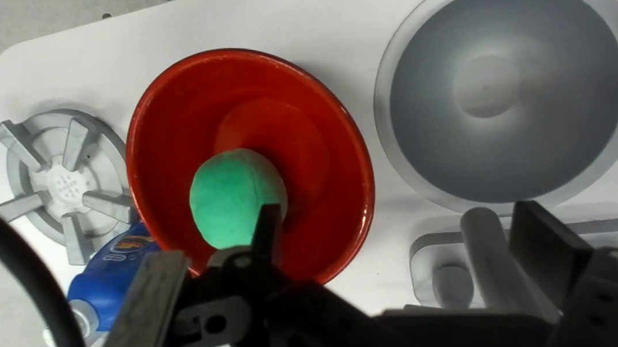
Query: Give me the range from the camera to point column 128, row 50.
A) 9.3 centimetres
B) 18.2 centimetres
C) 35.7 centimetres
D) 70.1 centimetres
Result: C) 35.7 centimetres
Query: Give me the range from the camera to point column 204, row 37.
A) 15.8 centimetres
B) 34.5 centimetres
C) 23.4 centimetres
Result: B) 34.5 centimetres
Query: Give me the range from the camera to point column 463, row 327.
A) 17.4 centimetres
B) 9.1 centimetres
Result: B) 9.1 centimetres
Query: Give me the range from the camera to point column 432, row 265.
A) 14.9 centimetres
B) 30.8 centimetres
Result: B) 30.8 centimetres
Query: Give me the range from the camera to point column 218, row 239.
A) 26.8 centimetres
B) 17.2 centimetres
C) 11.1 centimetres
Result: A) 26.8 centimetres
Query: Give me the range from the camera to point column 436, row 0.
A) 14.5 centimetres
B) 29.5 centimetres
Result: B) 29.5 centimetres
